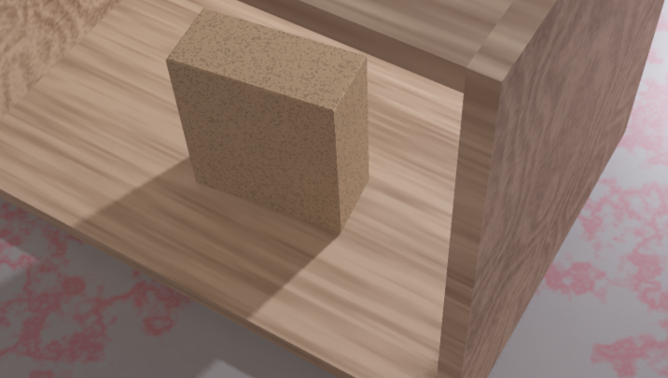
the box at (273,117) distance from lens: 0.46 m.
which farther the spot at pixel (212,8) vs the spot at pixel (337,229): The spot at pixel (212,8).
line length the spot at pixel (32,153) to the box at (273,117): 0.16 m.
